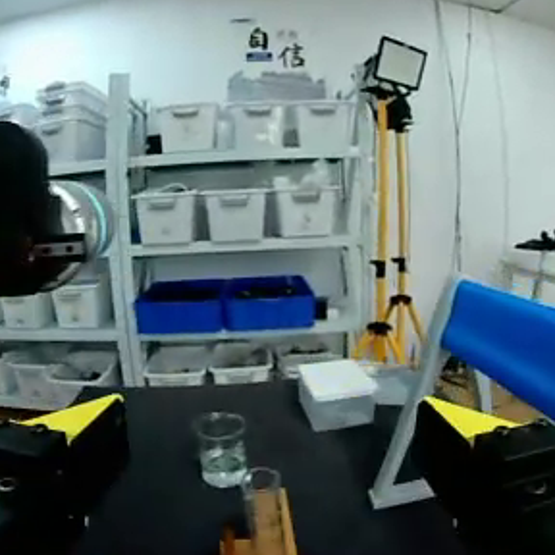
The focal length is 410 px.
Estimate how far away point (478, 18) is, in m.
2.38
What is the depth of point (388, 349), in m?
2.10
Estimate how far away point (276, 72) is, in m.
2.31
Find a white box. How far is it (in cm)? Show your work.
Position in the image: (234, 209)
Opposite edges: (207, 215), (264, 215)
Span in pixels = 264 - 207 = 57 px
Actual span ≈ 25.5 cm
Distance = focal length × actual span / span in pixels = 410 × 25.5 / 57 = 183.4 cm
